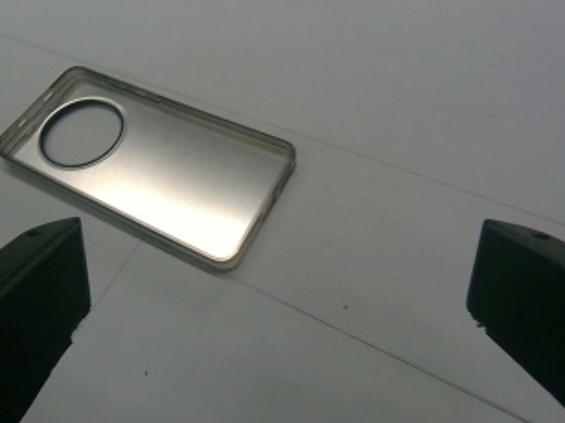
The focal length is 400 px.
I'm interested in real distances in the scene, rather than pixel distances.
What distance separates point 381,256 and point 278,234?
0.166 feet

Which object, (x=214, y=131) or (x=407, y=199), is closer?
(x=407, y=199)

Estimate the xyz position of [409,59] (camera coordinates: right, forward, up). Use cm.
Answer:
(7.9, 26.1, 9.6)

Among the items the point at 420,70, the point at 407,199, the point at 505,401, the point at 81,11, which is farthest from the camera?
the point at 81,11

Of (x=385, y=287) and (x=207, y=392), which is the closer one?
(x=207, y=392)

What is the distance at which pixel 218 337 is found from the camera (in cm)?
18.0

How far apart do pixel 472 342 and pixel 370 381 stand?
0.047 metres

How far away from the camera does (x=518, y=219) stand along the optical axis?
0.674ft

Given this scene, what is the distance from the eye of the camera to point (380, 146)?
229 mm

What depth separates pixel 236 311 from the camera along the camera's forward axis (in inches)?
7.30

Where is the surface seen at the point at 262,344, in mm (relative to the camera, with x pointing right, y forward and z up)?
(-9, 178, -60)

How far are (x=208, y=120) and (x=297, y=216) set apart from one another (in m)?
0.085

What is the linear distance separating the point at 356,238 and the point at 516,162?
96mm

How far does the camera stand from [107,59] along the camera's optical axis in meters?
0.273

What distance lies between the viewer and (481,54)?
26.2 cm

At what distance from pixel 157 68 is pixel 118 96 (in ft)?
0.110

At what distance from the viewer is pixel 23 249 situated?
7.0 cm

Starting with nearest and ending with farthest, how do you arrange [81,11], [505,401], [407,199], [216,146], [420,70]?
[505,401] → [407,199] → [216,146] → [420,70] → [81,11]

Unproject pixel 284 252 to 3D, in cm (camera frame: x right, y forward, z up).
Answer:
(0.0, 19.9, -2.0)

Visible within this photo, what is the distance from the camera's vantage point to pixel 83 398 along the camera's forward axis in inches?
6.57

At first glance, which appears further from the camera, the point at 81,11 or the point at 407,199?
the point at 81,11

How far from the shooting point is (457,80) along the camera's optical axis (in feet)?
0.825

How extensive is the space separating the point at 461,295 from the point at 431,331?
0.022m
